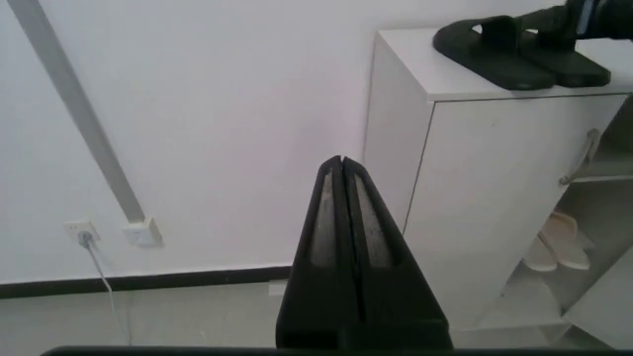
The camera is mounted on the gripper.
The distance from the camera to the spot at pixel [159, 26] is 52.8 centimetres.
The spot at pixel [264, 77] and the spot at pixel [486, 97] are 38.7 centimetres apart.
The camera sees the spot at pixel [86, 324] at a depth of 91.7 centimetres.
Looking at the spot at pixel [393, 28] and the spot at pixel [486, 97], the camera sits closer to the spot at pixel [486, 97].
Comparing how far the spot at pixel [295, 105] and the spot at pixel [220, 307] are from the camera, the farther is the spot at pixel [220, 307].
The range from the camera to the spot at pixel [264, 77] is 59.8 centimetres.
